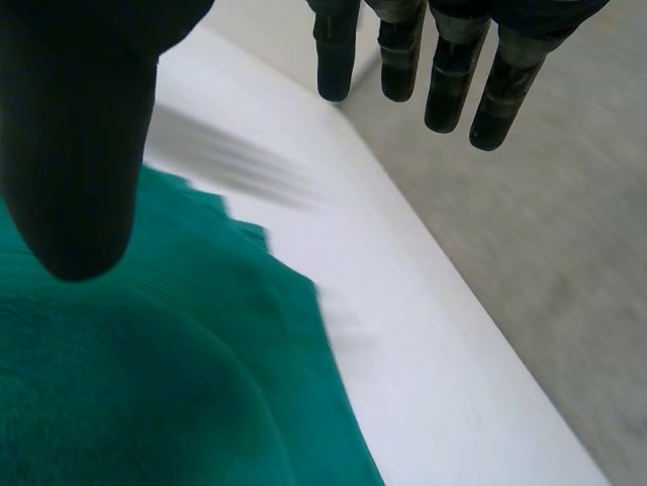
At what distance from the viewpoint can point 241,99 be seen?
531 millimetres

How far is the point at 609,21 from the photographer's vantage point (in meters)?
0.582

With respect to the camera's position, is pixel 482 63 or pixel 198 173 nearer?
pixel 198 173

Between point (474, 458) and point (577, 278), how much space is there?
351 millimetres

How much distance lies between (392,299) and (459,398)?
115mm

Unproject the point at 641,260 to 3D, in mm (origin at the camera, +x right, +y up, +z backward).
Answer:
(420, -27, -515)

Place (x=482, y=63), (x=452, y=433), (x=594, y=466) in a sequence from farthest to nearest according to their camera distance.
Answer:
(x=482, y=63) > (x=594, y=466) > (x=452, y=433)

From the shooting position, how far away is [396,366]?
34.5 centimetres

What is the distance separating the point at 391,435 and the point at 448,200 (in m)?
0.505

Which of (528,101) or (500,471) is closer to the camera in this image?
(500,471)

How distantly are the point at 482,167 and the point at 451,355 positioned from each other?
37.2 centimetres

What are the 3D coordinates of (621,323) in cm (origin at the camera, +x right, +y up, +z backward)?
(39.6, -11.0, -51.9)

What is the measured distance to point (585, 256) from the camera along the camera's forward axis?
0.556 m

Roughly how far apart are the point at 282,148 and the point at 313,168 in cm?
5.2

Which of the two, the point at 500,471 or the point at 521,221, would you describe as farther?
the point at 521,221

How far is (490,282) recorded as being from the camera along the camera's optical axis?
0.637 m

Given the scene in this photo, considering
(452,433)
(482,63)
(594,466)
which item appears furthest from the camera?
(482,63)

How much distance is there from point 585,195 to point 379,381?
45.5 cm

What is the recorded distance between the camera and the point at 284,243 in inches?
14.10

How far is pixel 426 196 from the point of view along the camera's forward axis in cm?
73.7

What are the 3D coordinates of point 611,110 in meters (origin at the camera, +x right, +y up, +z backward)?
(0.416, 0.184, -0.563)

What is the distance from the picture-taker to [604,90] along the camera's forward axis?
572mm

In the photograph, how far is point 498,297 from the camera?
24.61 inches
